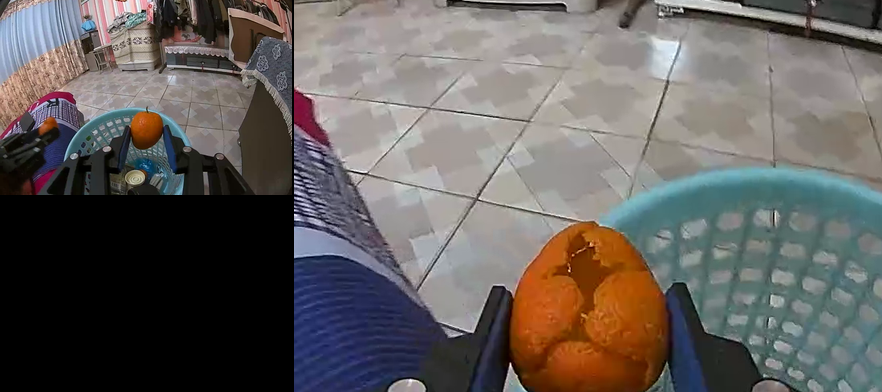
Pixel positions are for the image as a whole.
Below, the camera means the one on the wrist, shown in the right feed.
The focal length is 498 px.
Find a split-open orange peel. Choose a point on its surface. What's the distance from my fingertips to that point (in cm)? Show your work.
Where the fingertips would meet: at (584, 307), depth ≈ 13.1 cm
Split-open orange peel: at (588, 318), depth ≈ 9.9 cm
Ahead = object depth - fingertip depth = 9.9 - 13.1 = -3.2 cm
Right of the fingertips ≈ 0.1 cm
Down from the fingertips ≈ -0.6 cm
Total distance = sqrt(ahead^2 + right^2 + down^2) = sqrt((-3.2)^2 + 0.1^2 + (-0.6)^2) = 3.3 cm
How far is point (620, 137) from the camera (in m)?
1.191
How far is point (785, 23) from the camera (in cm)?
166.9
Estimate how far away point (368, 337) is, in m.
0.199
